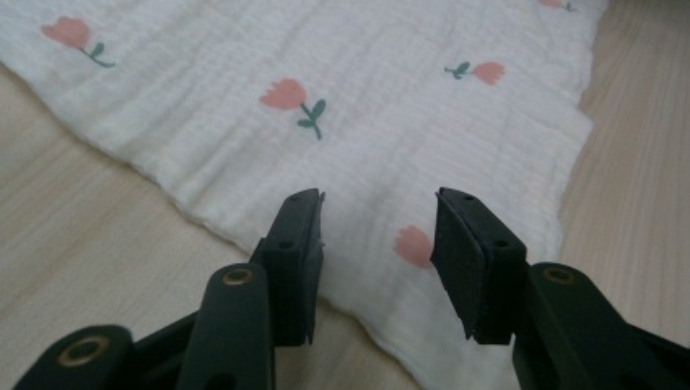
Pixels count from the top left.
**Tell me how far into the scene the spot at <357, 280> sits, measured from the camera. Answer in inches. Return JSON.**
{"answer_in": 4.7}

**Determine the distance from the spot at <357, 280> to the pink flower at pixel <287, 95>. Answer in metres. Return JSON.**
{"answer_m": 0.079}

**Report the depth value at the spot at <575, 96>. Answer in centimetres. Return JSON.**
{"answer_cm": 18.0}

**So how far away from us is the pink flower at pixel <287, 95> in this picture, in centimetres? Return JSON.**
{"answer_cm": 14.4}

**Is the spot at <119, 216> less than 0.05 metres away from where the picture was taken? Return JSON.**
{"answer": false}

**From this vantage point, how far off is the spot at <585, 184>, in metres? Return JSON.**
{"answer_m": 0.157}

